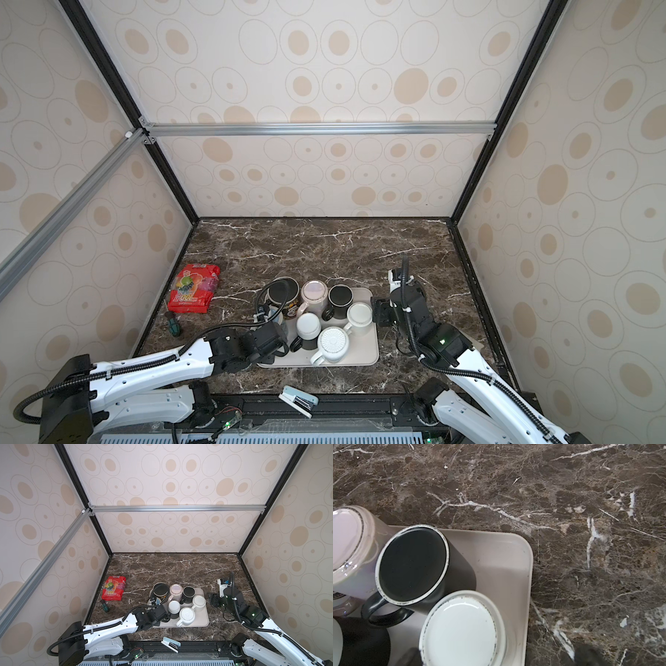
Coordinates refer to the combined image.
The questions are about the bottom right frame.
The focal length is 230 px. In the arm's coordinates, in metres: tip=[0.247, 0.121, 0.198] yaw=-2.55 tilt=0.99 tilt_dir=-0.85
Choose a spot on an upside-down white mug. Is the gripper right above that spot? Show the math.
Upside-down white mug: pixel (461, 639)
Where the gripper would land: (529, 660)
Offset right in the picture ≈ -0.053 m
Offset up in the picture ≈ 0.015 m
Picture right, in the arm's axes = (cos(yaw), sin(yaw)) = (cos(-2.55), sin(-2.55)) = (-0.830, -0.558)
Picture up, in the arm's axes = (-sin(yaw), cos(yaw)) = (0.558, -0.830)
Move = offset right × picture right + offset up × picture up = -0.053 × (-0.830, -0.558) + 0.015 × (0.558, -0.830) = (0.052, 0.017) m
Goal = tip + move = (0.247, 0.121) + (0.052, 0.017) = (0.299, 0.138) m
Length of the move = √(0.052² + 0.017²) = 0.055 m
Lined up (within 0.02 m)? 0.055 ≥ 0.02, so no
